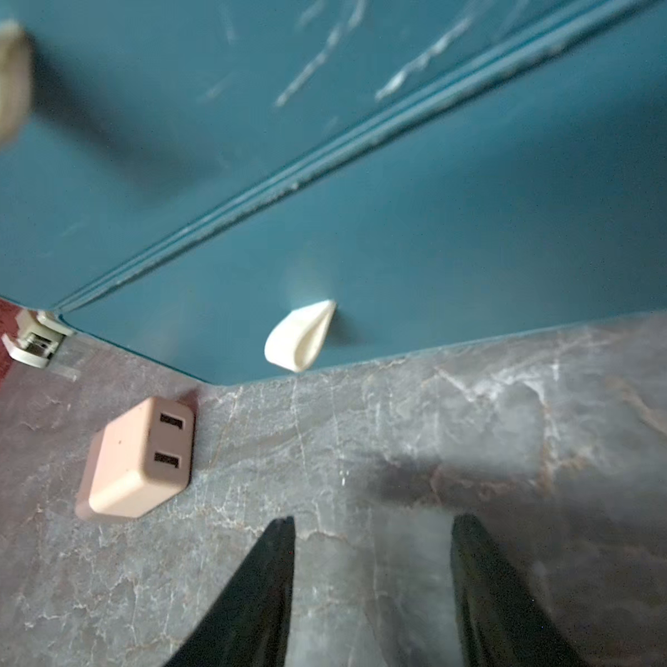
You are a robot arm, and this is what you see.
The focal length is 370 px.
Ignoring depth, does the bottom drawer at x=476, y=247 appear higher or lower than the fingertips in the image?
higher

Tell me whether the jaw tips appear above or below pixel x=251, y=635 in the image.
above

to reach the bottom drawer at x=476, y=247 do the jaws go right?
yes

